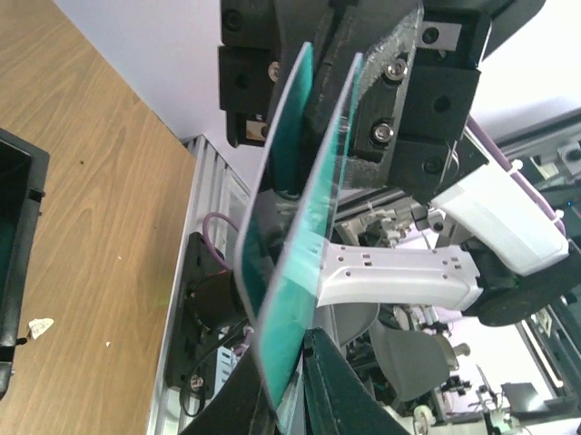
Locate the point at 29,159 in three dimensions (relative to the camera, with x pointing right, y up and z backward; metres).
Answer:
(-0.157, 0.037, -0.212)

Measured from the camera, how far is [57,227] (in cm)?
30.1

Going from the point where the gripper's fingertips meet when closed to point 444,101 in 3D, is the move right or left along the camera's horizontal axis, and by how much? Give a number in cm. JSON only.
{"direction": "right", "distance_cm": 5.9}

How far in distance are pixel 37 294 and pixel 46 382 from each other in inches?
2.51

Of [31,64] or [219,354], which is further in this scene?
[219,354]

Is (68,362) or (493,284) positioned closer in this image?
(68,362)

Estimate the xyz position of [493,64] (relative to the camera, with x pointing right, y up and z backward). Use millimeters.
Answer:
(307, 236, -530)

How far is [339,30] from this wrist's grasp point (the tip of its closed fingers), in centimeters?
8.6

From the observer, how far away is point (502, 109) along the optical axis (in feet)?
1.966

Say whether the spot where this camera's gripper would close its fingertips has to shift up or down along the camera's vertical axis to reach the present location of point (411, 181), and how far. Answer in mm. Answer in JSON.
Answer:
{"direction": "up", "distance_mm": 50}

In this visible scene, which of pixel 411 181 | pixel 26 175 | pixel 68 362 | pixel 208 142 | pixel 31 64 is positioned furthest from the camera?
pixel 208 142

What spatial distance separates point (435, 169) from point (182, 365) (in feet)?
1.083

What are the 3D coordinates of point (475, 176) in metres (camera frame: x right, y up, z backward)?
(0.141, 0.034, -0.269)

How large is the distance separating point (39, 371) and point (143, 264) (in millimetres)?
147

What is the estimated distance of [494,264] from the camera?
36.8 cm

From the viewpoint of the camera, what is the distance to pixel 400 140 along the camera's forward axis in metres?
0.137

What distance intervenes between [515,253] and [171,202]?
15.49 inches

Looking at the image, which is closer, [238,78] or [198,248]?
[238,78]

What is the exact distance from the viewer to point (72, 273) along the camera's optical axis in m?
0.298

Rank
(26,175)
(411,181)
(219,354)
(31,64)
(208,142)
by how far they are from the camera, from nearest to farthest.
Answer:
(411,181)
(26,175)
(31,64)
(219,354)
(208,142)

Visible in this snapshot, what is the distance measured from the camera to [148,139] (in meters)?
0.468

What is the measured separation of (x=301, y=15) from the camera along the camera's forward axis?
0.332 feet

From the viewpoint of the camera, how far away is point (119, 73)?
19.74 inches

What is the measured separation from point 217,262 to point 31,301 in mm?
255

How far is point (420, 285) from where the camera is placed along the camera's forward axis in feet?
1.185

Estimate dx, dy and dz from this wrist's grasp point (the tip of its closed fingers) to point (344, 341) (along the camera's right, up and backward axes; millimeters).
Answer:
(153, -300, -895)

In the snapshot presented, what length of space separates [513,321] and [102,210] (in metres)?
0.444
